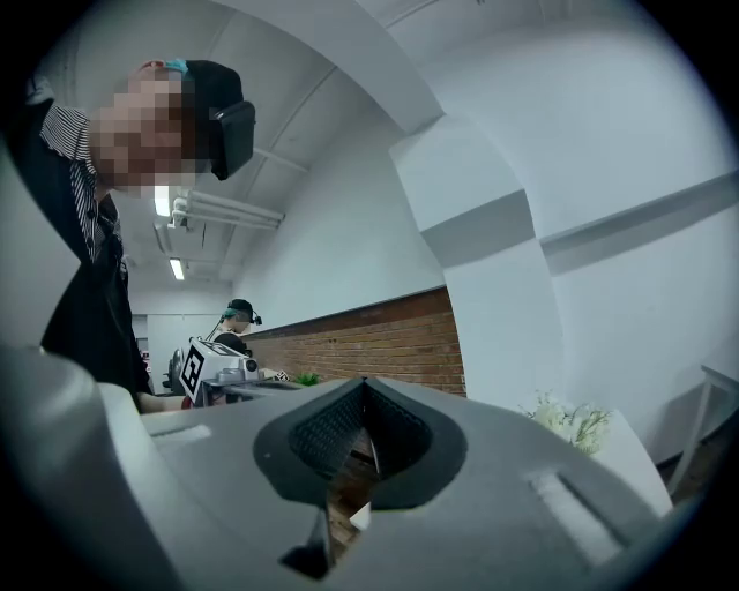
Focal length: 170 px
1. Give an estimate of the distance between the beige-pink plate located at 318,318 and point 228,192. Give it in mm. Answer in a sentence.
I can't see the beige-pink plate here.
2. Camera distance of point 310,244, in mm? Tell me briefly.
1526 millimetres.
3. Checking: how far is point 426,208 from my camera right now, in mm? Answer in a sentence.
The depth is 622 millimetres.
